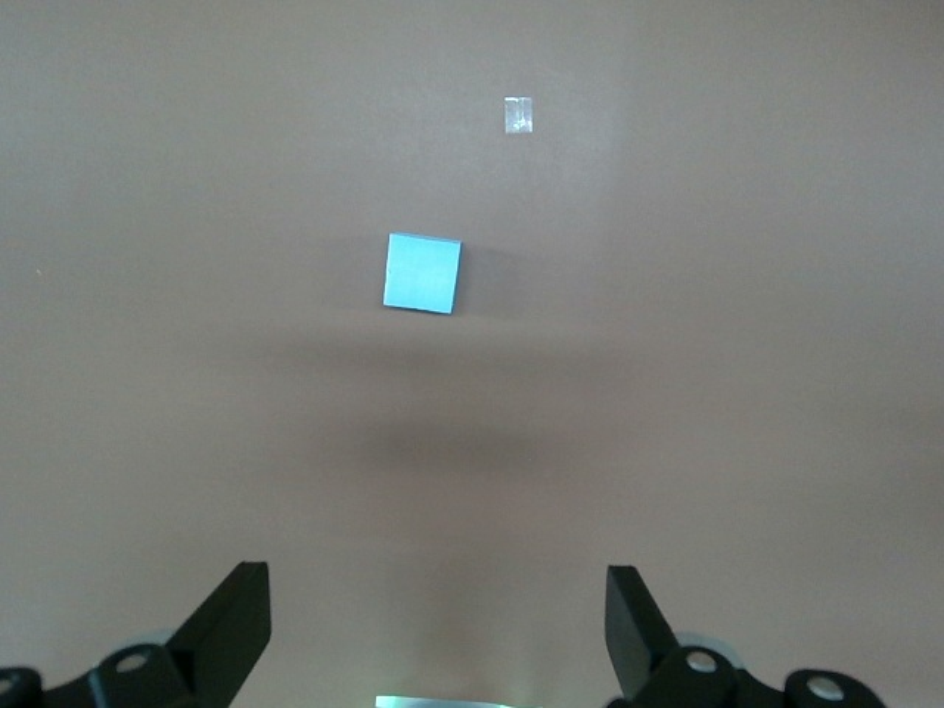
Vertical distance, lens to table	21.1 inches
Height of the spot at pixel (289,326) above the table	0.0 inches
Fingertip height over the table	15.5 inches
